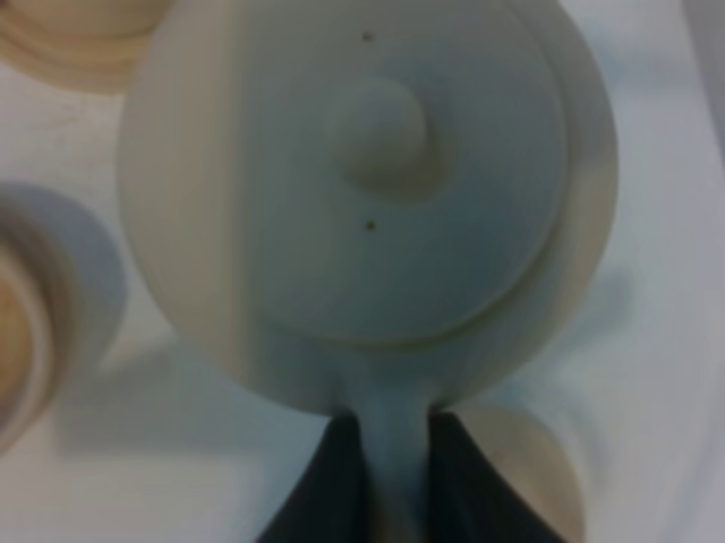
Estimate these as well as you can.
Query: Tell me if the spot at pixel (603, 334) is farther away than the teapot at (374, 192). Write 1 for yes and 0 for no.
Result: 1
